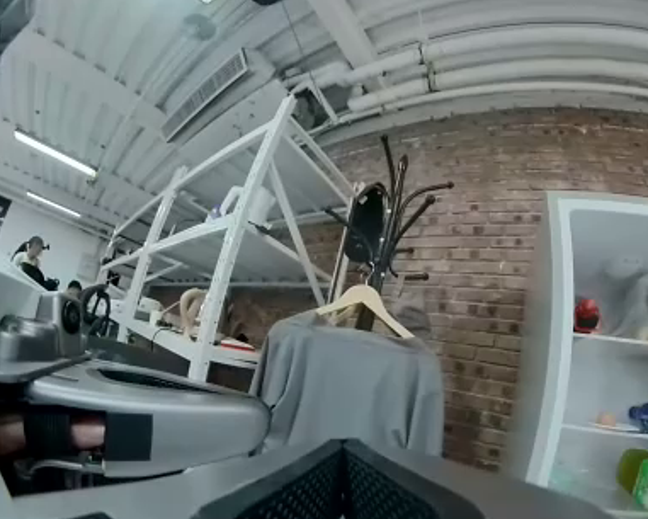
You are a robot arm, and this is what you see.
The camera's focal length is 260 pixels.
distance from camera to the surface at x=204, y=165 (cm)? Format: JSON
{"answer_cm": 126.1}
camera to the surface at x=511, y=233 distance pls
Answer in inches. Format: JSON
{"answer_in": 36.4}
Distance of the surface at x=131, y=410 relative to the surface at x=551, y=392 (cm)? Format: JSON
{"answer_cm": 50.8}
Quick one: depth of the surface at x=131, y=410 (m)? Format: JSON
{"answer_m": 0.069}
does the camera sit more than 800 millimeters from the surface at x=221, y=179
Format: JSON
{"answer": true}
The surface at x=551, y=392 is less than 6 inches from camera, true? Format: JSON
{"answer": false}
